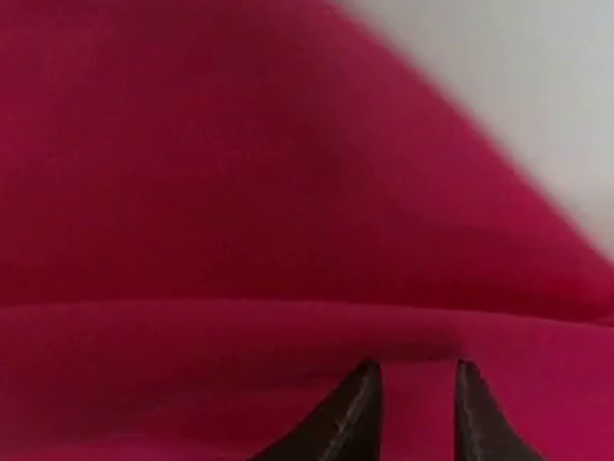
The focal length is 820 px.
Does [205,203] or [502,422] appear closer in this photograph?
[502,422]

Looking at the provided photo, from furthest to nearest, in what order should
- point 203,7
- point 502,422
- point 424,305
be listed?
point 424,305 > point 203,7 > point 502,422

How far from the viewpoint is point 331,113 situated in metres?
0.15

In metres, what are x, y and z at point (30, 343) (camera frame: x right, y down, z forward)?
(-0.048, 0.020, 0.153)

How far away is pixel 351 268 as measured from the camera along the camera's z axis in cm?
16.3

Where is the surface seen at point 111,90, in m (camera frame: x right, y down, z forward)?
(-0.032, -0.023, 0.146)

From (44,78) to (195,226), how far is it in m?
0.04

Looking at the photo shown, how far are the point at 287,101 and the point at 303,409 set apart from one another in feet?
0.20

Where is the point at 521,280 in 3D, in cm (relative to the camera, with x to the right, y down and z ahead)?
(4.5, 1.1, 17.0)

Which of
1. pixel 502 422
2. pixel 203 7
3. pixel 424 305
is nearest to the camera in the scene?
pixel 502 422

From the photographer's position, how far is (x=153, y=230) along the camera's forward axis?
0.16m

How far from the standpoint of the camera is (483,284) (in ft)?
0.55

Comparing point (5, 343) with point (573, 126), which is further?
point (573, 126)

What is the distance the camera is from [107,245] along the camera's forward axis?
0.509ft

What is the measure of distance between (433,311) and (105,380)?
0.06 metres

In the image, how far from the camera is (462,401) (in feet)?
0.40

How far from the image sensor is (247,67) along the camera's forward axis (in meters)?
0.15

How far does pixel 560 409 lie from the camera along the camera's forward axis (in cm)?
17.9

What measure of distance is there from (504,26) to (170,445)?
105 millimetres

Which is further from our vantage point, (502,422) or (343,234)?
(343,234)

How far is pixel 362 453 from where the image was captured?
12.3 cm

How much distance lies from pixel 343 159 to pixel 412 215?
18mm

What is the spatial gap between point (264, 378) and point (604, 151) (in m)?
0.09
